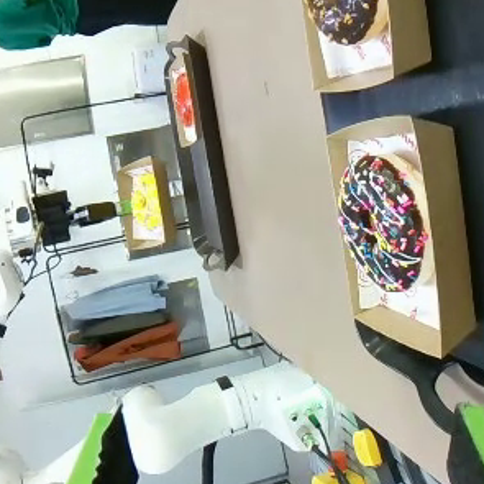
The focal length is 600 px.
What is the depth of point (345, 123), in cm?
47.3
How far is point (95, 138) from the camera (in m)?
4.204
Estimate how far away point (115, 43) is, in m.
4.176
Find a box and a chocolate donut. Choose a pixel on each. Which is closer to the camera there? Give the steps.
Box: at (437, 156), depth: about 33.3 cm
Chocolate donut: at (383, 227), depth: about 37.8 cm
Depths: 33.3 < 37.8
Closer: box
